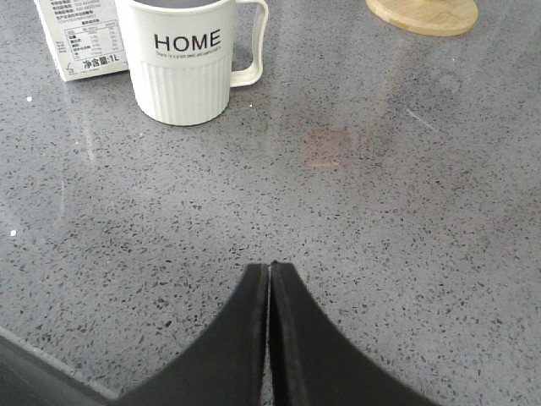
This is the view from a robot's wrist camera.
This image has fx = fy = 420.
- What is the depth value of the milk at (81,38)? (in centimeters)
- 31.8 centimeters
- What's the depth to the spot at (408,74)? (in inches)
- 16.3 inches
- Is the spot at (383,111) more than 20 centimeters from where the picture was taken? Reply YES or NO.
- YES
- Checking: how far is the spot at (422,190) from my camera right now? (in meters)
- 0.313 meters
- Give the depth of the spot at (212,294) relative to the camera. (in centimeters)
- 24.0 centimeters
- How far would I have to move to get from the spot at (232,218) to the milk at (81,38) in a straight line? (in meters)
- 0.183 meters
